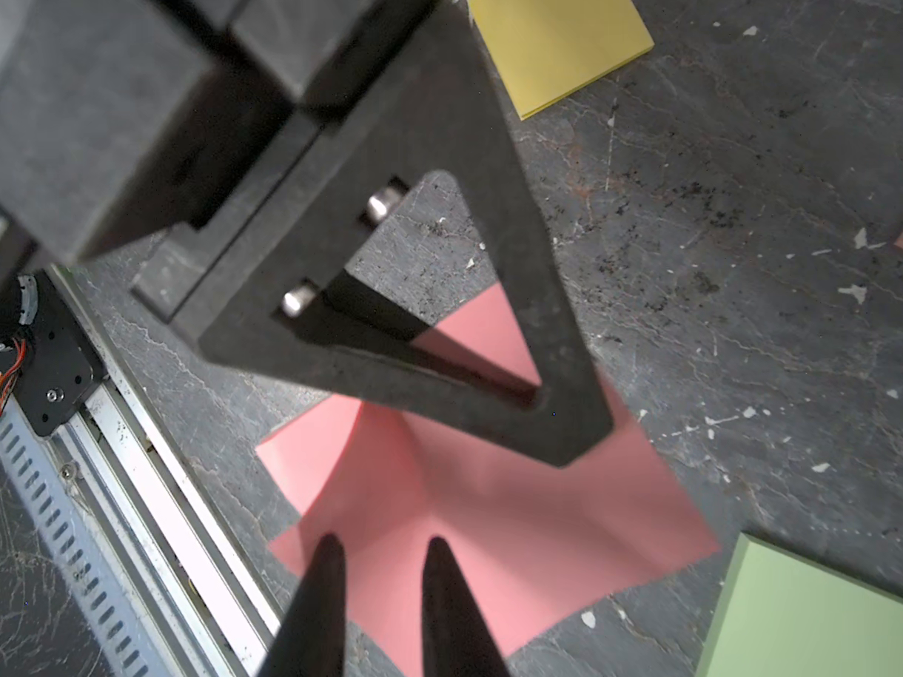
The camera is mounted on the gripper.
Prompt: If a depth image from this camera shows near things brighter, would the thin green page at 816,648 appear brighter than the pink page at 559,537?
Response: no

Prompt: First claim: the pink page at 559,537 is not nearer the camera than the thin green page at 816,648. Second claim: the thin green page at 816,648 is not nearer the camera than the pink page at 559,537. Which is accurate, the second claim or the first claim?
Response: the second claim

Prompt: In the camera's view, shifting the gripper which way, left or right, would narrow the sideways gap to the thin yellow page at 555,16?
Response: right

Prompt: If this photo were flipped left-to-right, would the thin green page at 816,648 be to the left or right of the pink page at 559,537?
Response: left

Prompt: Would a coin placed midway between the pink page at 559,537 and the thin green page at 816,648 be on the left of the thin green page at 816,648 in the photo?
Response: yes

